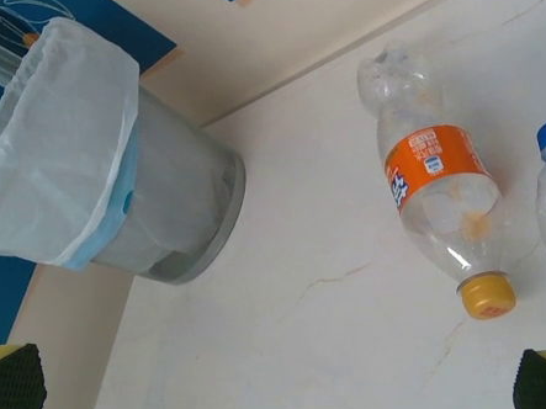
Drag the white bag liner horizontally toward the nearest side edge of the frame. Which of its sides is at the front, left or right?
=> left
Of the white bag liner or the orange-label bottle at (438, 152), which one would someone be wrong to call the one on the left in this photo?
=> the orange-label bottle
